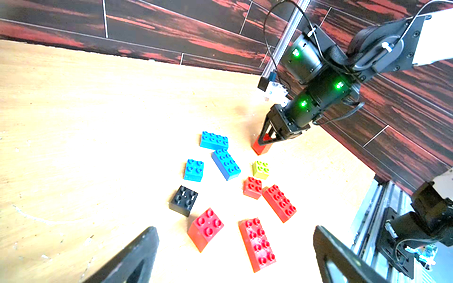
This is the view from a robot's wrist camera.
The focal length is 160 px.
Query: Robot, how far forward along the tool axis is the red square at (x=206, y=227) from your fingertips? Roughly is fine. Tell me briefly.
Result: Looks like 3 inches.
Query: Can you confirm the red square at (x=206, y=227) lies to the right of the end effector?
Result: no
